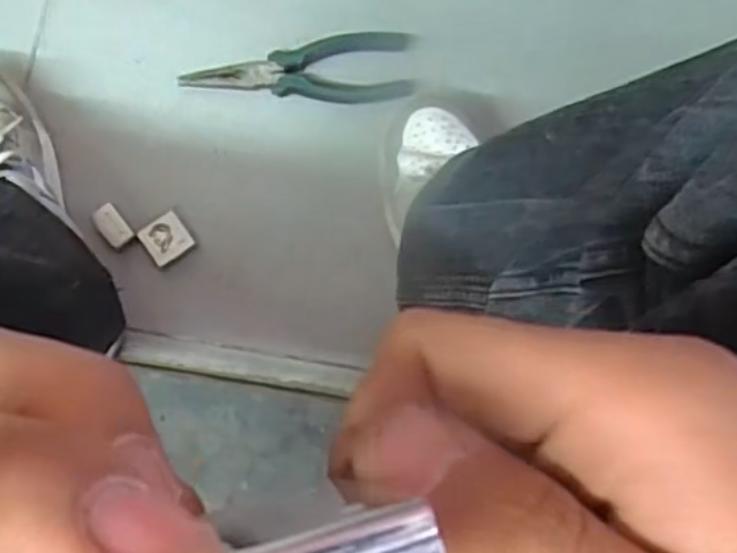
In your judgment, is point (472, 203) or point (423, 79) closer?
point (472, 203)

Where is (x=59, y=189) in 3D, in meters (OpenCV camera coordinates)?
(-0.264, -0.074, 0.653)

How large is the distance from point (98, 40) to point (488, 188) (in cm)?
45.0

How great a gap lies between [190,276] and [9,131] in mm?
179

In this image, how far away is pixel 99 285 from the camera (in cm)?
53.1

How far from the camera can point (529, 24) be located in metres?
0.670

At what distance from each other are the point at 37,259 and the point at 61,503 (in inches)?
17.53

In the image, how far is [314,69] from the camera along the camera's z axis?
674 millimetres

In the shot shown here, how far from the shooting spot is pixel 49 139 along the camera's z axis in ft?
2.181

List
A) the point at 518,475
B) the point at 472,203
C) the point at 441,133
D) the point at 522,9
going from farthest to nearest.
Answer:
the point at 522,9 > the point at 441,133 > the point at 472,203 > the point at 518,475

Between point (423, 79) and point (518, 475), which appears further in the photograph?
point (423, 79)

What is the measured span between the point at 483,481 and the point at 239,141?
59.9cm

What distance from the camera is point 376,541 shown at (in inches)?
3.31

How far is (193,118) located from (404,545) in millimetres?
639

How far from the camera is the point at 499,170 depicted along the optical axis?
0.409 metres

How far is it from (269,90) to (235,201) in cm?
10.2

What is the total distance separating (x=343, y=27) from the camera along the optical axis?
27.36 inches

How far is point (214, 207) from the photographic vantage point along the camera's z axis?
661 mm

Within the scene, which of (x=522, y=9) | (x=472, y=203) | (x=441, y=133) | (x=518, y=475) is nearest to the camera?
(x=518, y=475)

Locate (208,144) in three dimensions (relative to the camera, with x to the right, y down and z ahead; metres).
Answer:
(-0.140, -0.116, 0.674)

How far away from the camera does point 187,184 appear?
2.187 ft

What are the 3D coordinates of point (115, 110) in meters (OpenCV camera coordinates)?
(-0.225, -0.148, 0.680)

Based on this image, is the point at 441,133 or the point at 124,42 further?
the point at 124,42
